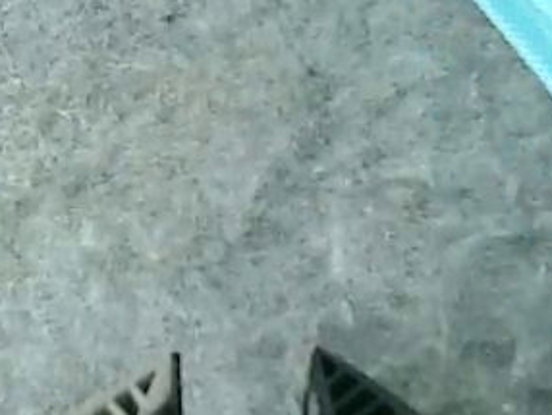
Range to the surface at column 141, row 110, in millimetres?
246 millimetres
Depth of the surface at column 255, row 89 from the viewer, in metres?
0.236 metres
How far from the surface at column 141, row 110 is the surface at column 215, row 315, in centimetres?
7.2 centimetres
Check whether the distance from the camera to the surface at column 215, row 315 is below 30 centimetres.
Yes
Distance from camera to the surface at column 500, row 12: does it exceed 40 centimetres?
No
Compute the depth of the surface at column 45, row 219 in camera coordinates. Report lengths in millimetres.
236 millimetres
